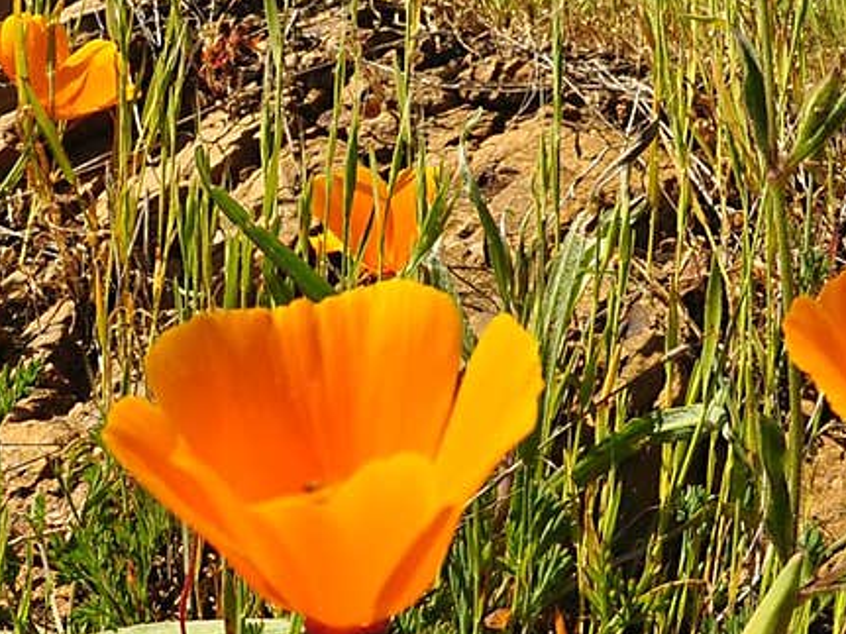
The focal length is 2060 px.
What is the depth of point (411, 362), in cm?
27.5
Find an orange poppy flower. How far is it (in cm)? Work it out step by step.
Location: (328, 442)
Opposite edges: (126, 470), (536, 409)
Size in the image = sqrt((536 - 126)^2 + (470 - 409)^2) = 415 px
Real size: about 5.4 cm
Distance from the camera = focal length * real size / size in the image = 2060 * 5.4 / 415 = 26.8 cm
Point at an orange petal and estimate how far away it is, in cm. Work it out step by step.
Location: (313, 385)
Opposite edges: (163, 409), (456, 358)
Size in the image = sqrt((456 - 163)^2 + (409 - 358)^2) = 297 px
Real size: about 4.0 cm
Distance from the camera = focal length * real size / size in the image = 2060 * 4.0 / 297 = 27.7 cm
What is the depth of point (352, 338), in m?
0.28
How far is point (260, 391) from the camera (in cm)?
27.5
